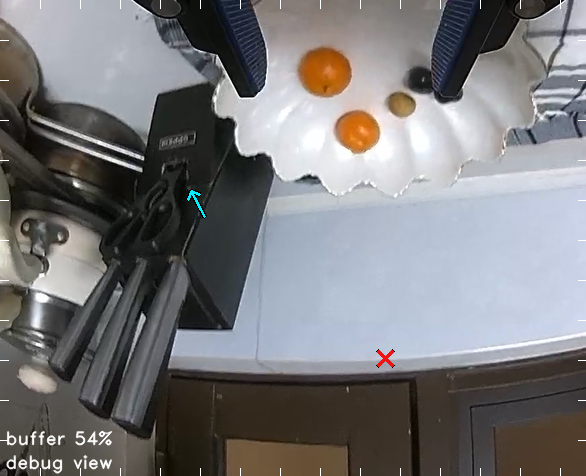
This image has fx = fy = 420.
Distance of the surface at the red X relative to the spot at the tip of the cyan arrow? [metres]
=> about 0.262 meters
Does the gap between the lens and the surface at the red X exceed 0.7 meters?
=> no
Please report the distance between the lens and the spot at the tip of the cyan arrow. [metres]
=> about 0.369 meters
